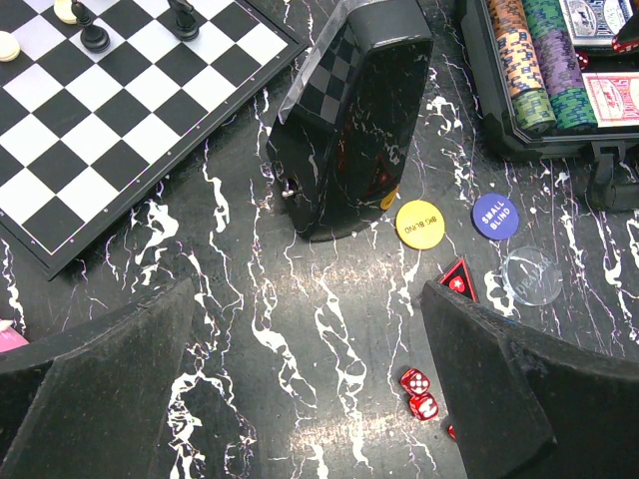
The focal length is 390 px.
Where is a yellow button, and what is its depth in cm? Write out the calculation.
Location: (420, 225)
Opposite edges: (395, 225), (444, 225)
Size in pixels = 444 - 395 = 49 px
Physical size ≈ 4.8 cm
Depth = focal length * physical size / size in pixels = 390 * 4.8 / 49 = 38.2 cm
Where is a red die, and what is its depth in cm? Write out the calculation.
Location: (415, 383)
Opposite edges: (406, 391), (423, 374)
Size in pixels = sqrt((423 - 406)^2 + (391 - 374)^2) = 24 px
Physical size ≈ 2.1 cm
Depth = focal length * physical size / size in pixels = 390 * 2.1 / 24 = 34.1 cm
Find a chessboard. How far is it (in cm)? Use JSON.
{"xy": [96, 125], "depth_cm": 33.7}
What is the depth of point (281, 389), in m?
0.325
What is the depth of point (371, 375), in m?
0.337
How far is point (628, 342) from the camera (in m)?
0.372
